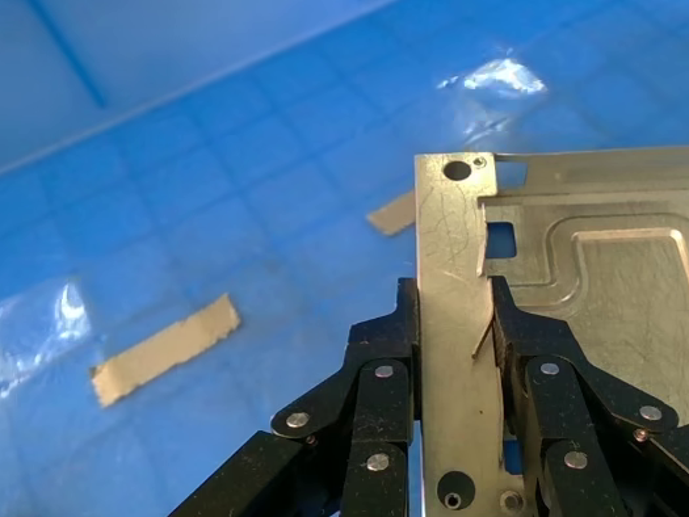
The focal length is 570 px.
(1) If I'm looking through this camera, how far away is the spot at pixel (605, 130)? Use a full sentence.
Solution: The depth of the spot at pixel (605, 130) is 32.8 cm.
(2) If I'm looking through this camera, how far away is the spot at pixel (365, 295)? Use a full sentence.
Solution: The depth of the spot at pixel (365, 295) is 28.6 cm.
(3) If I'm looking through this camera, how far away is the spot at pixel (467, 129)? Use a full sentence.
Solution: The depth of the spot at pixel (467, 129) is 34.2 cm.
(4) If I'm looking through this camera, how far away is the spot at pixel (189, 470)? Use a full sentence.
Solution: The depth of the spot at pixel (189, 470) is 25.4 cm.
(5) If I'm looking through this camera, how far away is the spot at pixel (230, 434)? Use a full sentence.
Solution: The depth of the spot at pixel (230, 434) is 25.9 cm.
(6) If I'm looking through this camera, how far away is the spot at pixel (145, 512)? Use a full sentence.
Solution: The depth of the spot at pixel (145, 512) is 24.8 cm.
